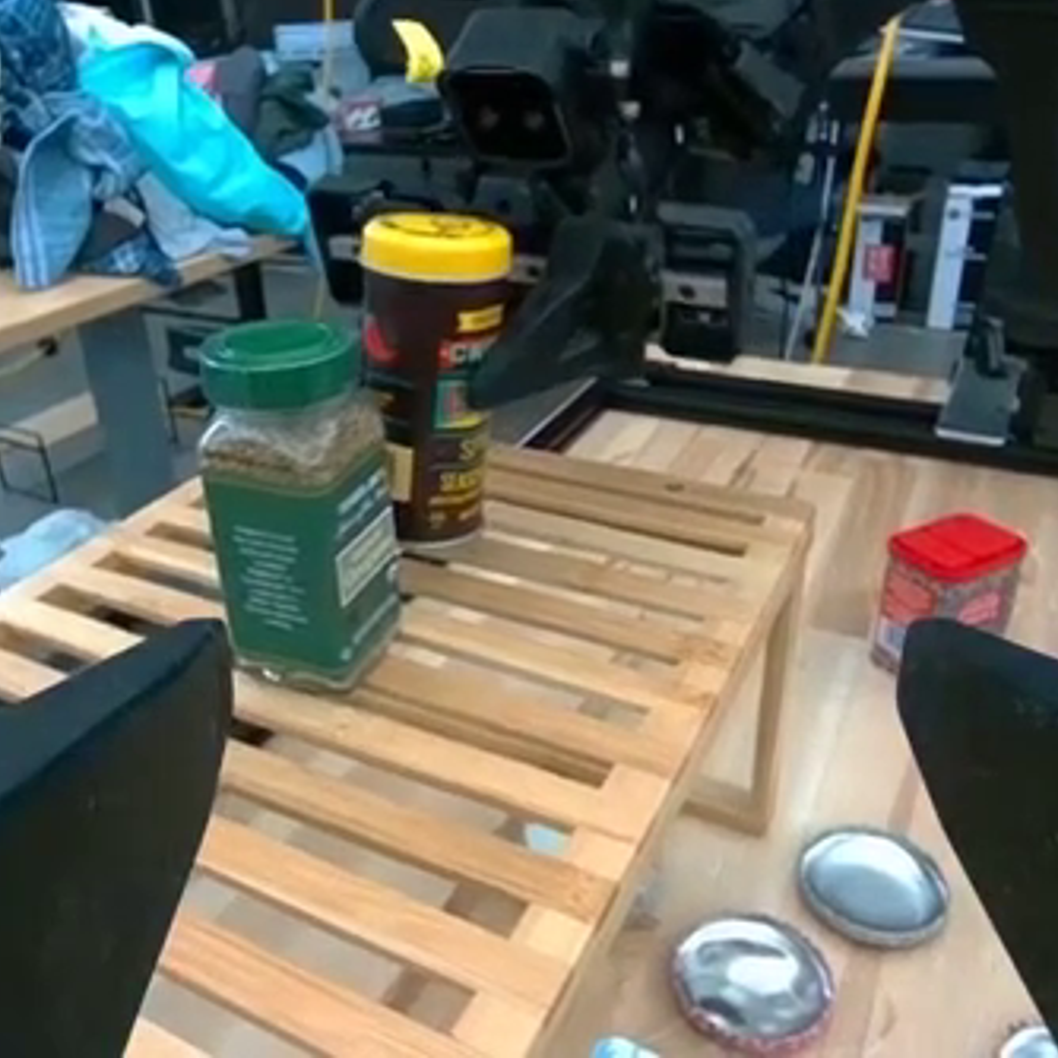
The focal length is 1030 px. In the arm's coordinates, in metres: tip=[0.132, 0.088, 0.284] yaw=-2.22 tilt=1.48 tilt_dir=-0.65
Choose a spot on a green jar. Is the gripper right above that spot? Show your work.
Green jar: pixel (289, 454)
Where the gripper would land: below the image
Offset right in the image ≈ -0.061 m
Offset up in the image ≈ 0.170 m
Image right, in the arm's axes = (cos(yaw), sin(yaw)) = (cos(-2.22), sin(-2.22)) = (-0.605, -0.797)
Image up, in the arm's axes = (-sin(yaw), cos(yaw)) = (0.797, -0.605)
Move = offset right × image right + offset up × image up = -0.061 × (-0.605, -0.797) + 0.170 × (0.797, -0.605) = (0.172, -0.054) m
New position = tip + move = (0.132, 0.088) + (0.172, -0.054) = (0.304, 0.034) m
Distance to move = √(0.172² + (-0.054)²) = 0.180 m
Lined up (within 0.02 m)? 0.180 ≥ 0.02, so no
